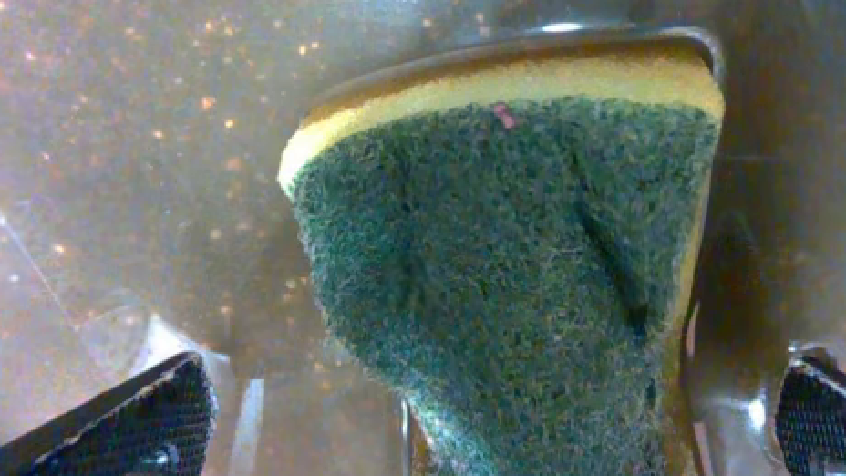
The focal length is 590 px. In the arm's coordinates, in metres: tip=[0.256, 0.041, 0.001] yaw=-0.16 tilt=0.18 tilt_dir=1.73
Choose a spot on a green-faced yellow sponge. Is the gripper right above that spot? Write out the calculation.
Green-faced yellow sponge: pixel (498, 263)
Going straight down, the gripper lands at: (491, 386)
Error right in the image: about 0.002 m
Error up in the image: about 0.027 m
Image right, in the arm's axes = (cos(yaw), sin(yaw)) = (cos(-0.16), sin(-0.16)) = (0.987, -0.159)
Image up, in the arm's axes = (-sin(yaw), cos(yaw)) = (0.159, 0.987)
Move = error right * image right + error up * image up = 0.002 * (0.987, -0.159) + 0.027 * (0.159, 0.987) = (0.006, 0.026) m
Target = tip + move = (0.256, 0.041) + (0.006, 0.026) = (0.262, 0.067) m
Distance to move = sqrt(0.006^2 + 0.026^2) = 0.027 m
Lined up (within 0.02 m)? 0.027 >= 0.02, so no
